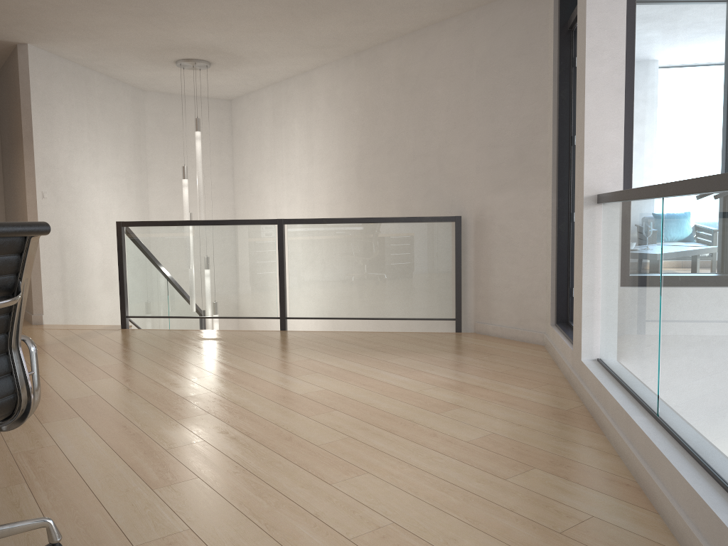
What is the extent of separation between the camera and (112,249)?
7463 mm

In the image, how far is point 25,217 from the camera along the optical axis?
6.25 m

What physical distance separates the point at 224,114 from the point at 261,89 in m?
0.95

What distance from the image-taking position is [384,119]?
20.4ft

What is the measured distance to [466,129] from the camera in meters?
5.35

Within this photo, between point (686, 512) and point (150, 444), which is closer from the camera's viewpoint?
point (686, 512)

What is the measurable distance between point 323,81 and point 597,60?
4.21 meters

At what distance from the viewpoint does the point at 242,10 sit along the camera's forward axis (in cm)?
514

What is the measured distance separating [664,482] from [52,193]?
6.14 m

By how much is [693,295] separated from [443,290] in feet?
11.2

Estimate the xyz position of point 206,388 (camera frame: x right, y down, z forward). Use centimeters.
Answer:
(-93, 69, 374)

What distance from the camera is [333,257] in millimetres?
5562

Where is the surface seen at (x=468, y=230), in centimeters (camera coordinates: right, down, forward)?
(89, -36, 541)

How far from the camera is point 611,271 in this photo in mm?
3145

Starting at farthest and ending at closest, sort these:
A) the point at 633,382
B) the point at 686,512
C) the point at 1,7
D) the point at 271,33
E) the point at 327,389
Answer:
1. the point at 271,33
2. the point at 1,7
3. the point at 327,389
4. the point at 633,382
5. the point at 686,512

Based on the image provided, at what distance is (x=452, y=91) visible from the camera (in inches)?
215

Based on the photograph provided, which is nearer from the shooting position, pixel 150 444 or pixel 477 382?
pixel 150 444

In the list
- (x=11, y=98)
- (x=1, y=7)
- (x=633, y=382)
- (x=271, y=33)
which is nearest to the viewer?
(x=633, y=382)

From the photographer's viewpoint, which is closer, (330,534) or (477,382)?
(330,534)

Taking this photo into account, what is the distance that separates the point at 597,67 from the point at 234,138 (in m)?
6.44

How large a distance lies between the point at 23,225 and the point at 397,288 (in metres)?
4.06

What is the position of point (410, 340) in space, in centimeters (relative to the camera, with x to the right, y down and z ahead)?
(38, 55, 510)

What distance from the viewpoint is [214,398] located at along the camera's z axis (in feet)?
11.6
